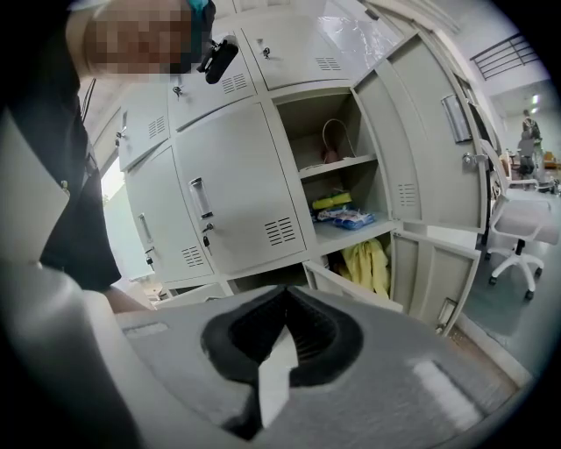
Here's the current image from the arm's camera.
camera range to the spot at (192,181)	0.306 metres
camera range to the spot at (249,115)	0.288 metres
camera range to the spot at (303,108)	0.358 metres
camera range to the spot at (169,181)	0.324 metres
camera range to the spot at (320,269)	0.305 metres
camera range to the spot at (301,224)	0.343 metres
